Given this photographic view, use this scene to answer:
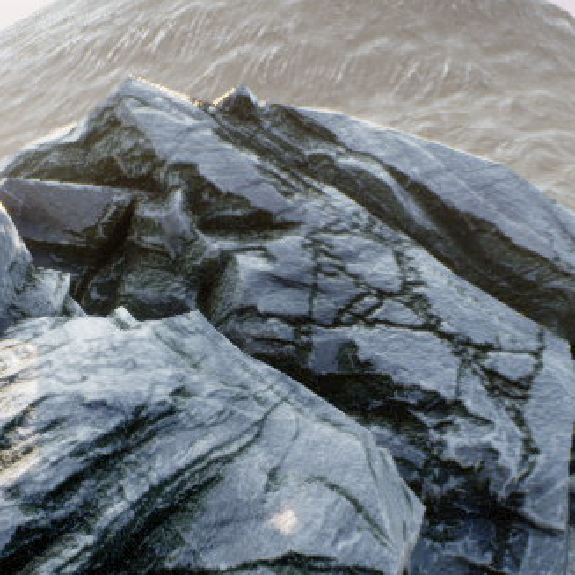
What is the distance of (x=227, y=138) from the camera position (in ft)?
42.9

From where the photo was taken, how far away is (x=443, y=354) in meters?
9.62

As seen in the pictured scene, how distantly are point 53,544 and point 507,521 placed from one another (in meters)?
6.71

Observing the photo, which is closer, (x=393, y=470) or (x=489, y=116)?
(x=393, y=470)

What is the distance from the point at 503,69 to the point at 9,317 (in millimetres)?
85486

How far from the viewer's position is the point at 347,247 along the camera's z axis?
1120 centimetres

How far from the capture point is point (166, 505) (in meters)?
5.04

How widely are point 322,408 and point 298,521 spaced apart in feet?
5.63

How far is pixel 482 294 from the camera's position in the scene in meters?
11.4

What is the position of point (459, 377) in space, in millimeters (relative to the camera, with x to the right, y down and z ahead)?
(2612, 1438, 9367)

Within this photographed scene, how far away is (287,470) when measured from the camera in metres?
5.78

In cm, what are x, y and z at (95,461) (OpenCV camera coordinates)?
(-182, 165, 501)

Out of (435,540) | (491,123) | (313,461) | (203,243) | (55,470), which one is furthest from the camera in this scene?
(491,123)

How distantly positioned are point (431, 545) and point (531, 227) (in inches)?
329

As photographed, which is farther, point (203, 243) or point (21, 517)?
point (203, 243)

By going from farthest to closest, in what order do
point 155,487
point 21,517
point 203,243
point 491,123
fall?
1. point 491,123
2. point 203,243
3. point 155,487
4. point 21,517

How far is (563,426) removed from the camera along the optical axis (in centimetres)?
927

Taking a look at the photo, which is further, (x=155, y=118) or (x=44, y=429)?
(x=155, y=118)

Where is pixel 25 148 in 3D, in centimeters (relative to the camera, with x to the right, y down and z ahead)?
(-709, -376, 1445)

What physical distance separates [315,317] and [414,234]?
4.48m

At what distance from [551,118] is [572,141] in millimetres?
7078

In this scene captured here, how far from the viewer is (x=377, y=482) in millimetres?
5889

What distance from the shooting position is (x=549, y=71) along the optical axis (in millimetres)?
83724
